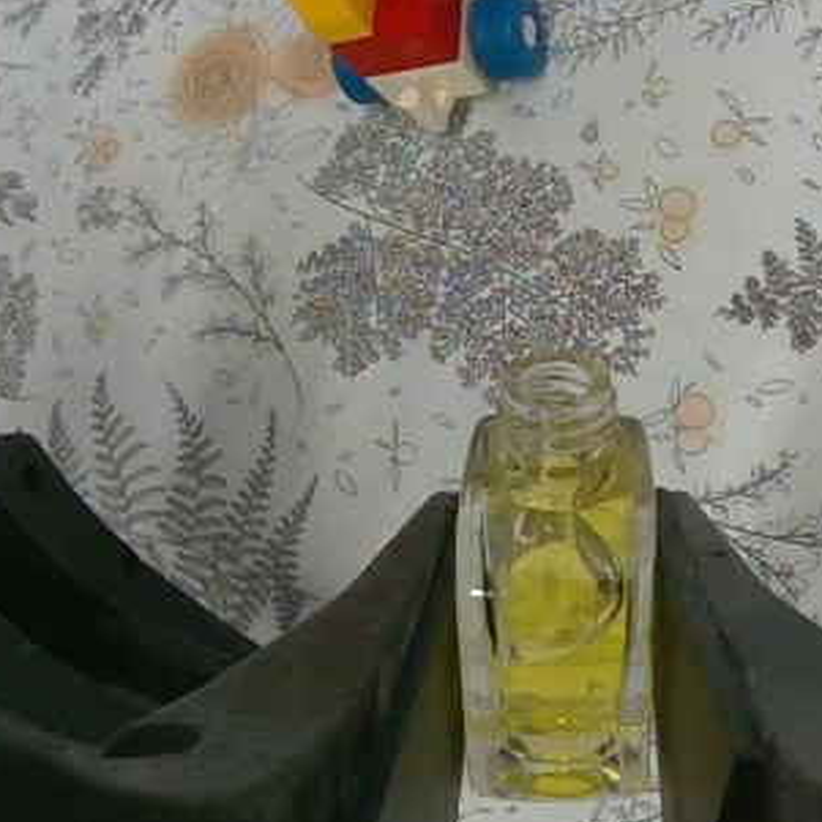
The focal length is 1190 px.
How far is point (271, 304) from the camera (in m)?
0.374
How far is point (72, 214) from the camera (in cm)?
41.7
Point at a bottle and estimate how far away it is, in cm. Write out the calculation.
Pixel: (558, 531)
Edge pixels: (555, 353), (555, 798)
Apparent size = 798 - 353 = 445 px
Physical size: about 5.2 cm
Depth = focal length * physical size / apparent size = 1190 * 5.2 / 445 = 13.9 cm
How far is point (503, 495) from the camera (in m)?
0.130
